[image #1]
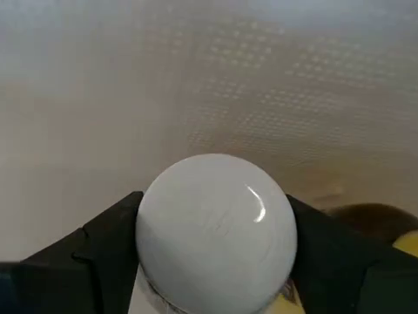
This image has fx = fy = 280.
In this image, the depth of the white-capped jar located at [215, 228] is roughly 84 millimeters.
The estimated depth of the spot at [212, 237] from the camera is 84 millimeters.
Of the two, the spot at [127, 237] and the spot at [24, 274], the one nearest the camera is the spot at [24, 274].
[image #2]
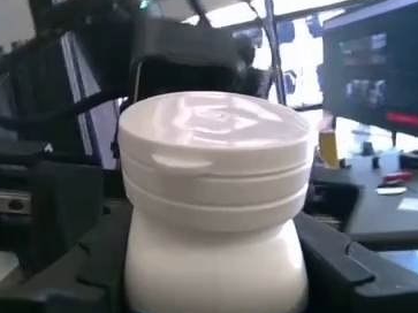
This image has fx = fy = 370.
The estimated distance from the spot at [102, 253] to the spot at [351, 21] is 1122 millimeters.
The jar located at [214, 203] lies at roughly 66 millimeters from the camera.
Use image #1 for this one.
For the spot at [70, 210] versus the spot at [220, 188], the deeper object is the spot at [70, 210].
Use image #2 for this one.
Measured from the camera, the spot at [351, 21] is 1041 millimeters away.
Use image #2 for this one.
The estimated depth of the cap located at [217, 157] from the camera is 65 millimeters.
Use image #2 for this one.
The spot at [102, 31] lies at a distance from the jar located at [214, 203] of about 186 millimeters.
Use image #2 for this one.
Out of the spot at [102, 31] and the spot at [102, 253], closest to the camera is the spot at [102, 253].
